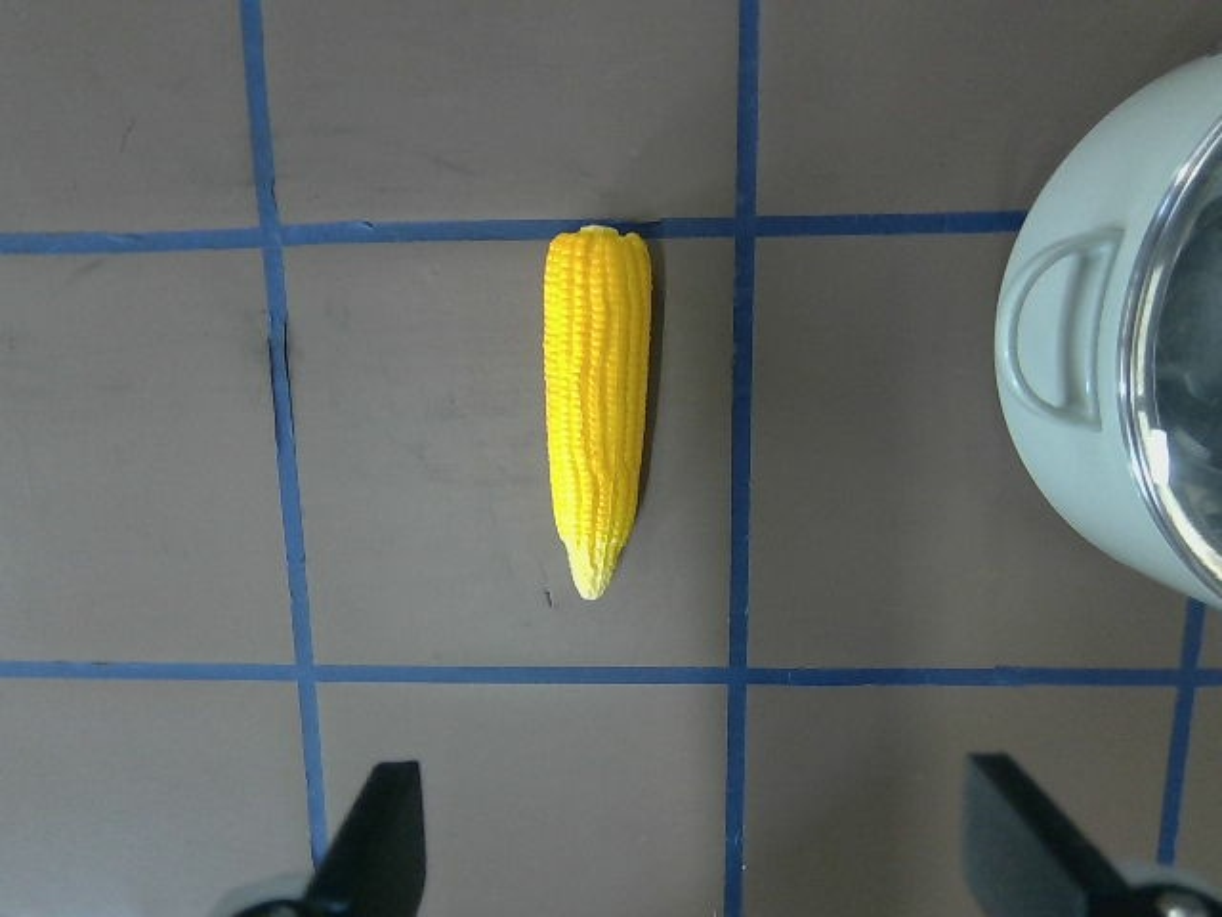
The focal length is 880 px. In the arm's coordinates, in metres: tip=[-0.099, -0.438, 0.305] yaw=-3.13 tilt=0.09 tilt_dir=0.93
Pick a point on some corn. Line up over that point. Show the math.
Corn: pixel (596, 276)
Going straight down, the gripper lands at: (672, 466)
Offset right in the picture ≈ -0.034 m
Offset up in the picture ≈ 0.096 m
Picture right, in the arm's axes = (cos(yaw), sin(yaw)) = (cos(-3.13), sin(-3.13)) = (-1.000, -0.012)
Picture up, in the arm's axes = (-sin(yaw), cos(yaw)) = (0.012, -1.000)
Move = offset right · picture right + offset up · picture up = -0.034 · (-1.000, -0.012) + 0.096 · (0.012, -1.000) = (0.035, -0.096) m
New position = tip + move = (-0.099, -0.438) + (0.035, -0.096) = (-0.064, -0.534) m
Distance to move = √(0.035² + (-0.096)²) = 0.102 m
Lined up to begin with (within 0.02 m)? 0.102 ≥ 0.02, so no
